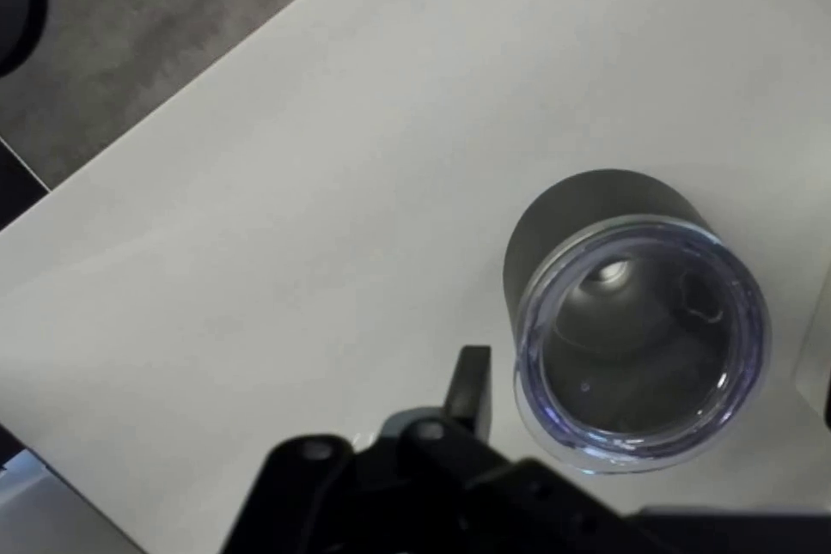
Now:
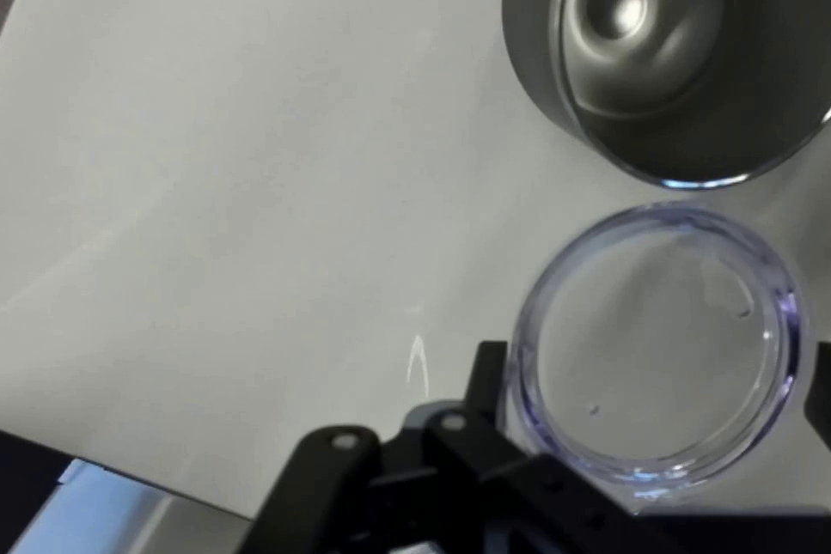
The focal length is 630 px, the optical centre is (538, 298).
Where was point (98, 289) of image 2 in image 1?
[116, 318]
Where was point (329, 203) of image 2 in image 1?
[332, 319]
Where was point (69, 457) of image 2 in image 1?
[20, 446]
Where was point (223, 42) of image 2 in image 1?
[302, 178]
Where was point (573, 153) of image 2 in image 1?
hidden
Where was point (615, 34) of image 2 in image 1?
[599, 281]
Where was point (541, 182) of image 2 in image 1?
[508, 361]
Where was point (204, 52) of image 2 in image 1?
[285, 180]
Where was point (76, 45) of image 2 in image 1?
[191, 143]
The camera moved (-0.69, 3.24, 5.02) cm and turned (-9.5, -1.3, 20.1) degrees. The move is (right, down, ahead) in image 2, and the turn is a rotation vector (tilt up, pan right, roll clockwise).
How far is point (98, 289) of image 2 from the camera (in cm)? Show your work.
In image 1: (116, 318)
Lens distortion: small
Without the rotation = (116, 318) rotated by (9.5, 1.3, -20.1) degrees = (154, 354)
Disparity in y = 354 − 289 = 65 px
Pixels from centre = 354 − 298 = 56 px
Depth = (focal length × move down − pixels from centre × move ahead) ÷ disparity = (630 × 3.24 − 56 × 5.02) ÷ 65 = (2041.2 − 281.12) ÷ 65 = 1760.08 ÷ 65 = 27.1 cm
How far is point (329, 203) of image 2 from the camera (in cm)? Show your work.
In image 1: (332, 319)
Lens distortion: small
Without the rotation = (332, 319) rotated by (9.5, 1.3, -20.1) degrees = (349, 283)
Disparity in y = 283 − 203 = 80 px
Pixels from centre = 283 − 298 = -15 px
Depth = (focal length × move down − pixels from centre × move ahead) ÷ disparity = (630 × 3.24 − (-15) × 5.02) ÷ 80 = (2041.2 − (-75.3)) ÷ 80 = 2116.5 ÷ 80 = 26.5 cm
